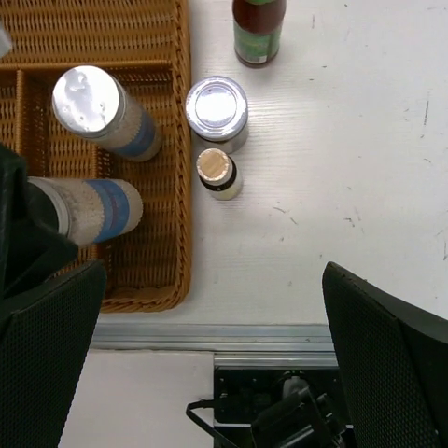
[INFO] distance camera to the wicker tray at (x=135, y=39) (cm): 44.3
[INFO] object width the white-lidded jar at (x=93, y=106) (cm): 5.3
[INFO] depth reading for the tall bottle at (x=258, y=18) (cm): 33.6
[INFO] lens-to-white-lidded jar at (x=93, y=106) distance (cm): 29.7
